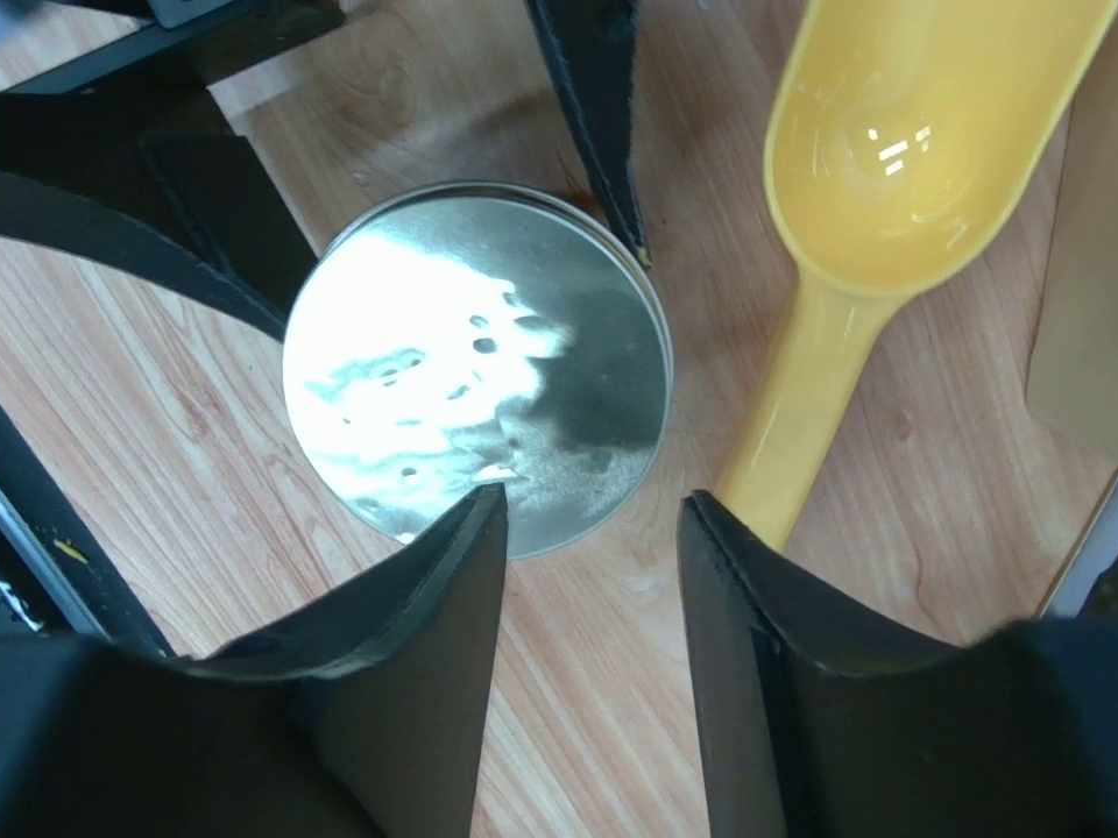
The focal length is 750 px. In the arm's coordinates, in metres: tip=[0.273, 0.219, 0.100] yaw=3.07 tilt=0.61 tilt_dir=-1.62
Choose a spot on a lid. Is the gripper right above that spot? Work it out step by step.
Lid: pixel (479, 367)
Where the gripper would land: (591, 476)
Gap right in the picture ≈ -0.023 m
Gap up in the picture ≈ 0.025 m
Picture right, in the arm's axes = (cos(yaw), sin(yaw)) = (cos(3.07), sin(3.07)) = (-0.997, 0.072)
Picture up, in the arm's axes = (-sin(yaw), cos(yaw)) = (-0.072, -0.997)
Move = gap right * picture right + gap up * picture up = -0.023 * (-0.997, 0.072) + 0.025 * (-0.072, -0.997) = (0.021, -0.027) m
Target = tip + move = (0.273, 0.219) + (0.021, -0.027) = (0.294, 0.192) m
Length of the move = sqrt(0.021^2 + (-0.027)^2) = 0.034 m
Lined up (within 0.02 m)? 0.034 >= 0.02, so no
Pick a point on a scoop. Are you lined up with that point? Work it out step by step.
Scoop: pixel (907, 140)
Where the gripper would land: (591, 476)
Gap right in the picture ≈ 0.079 m
Gap up in the picture ≈ 0.073 m
Picture right, in the arm's axes = (cos(yaw), sin(yaw)) = (cos(3.07), sin(3.07)) = (-0.997, 0.072)
Picture up, in the arm's axes = (-sin(yaw), cos(yaw)) = (-0.072, -0.997)
Move = gap right * picture right + gap up * picture up = 0.079 * (-0.997, 0.072) + 0.073 * (-0.072, -0.997) = (-0.084, -0.067) m
Target = tip + move = (0.273, 0.219) + (-0.084, -0.067) = (0.189, 0.152) m
Length of the move = sqrt((-0.084)^2 + (-0.067)^2) = 0.107 m
Lined up (within 0.02 m)? 0.107 >= 0.02, so no
